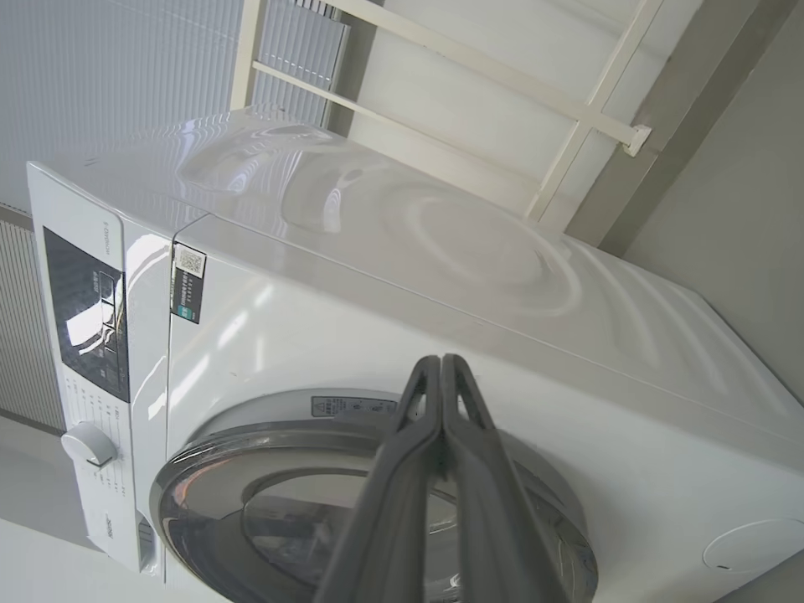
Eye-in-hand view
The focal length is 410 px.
what is distance between the dark control panel located at column 94, row 314 and the round knob located at column 90, row 444
1. 17.9 cm 2. 8.5 cm 3. 26.1 cm 4. 12.3 cm
1

Exceeds 3 cm in width: the round knob located at column 90, row 444?
1. No 2. Yes
2

Give me the range from the camera to the round knob located at column 90, row 444.
1. 92.4 cm 2. 42.3 cm
2

Along the viewing direction, how far away is the dark control panel located at column 94, row 314?
1. 24.0 cm 2. 34.0 cm
2

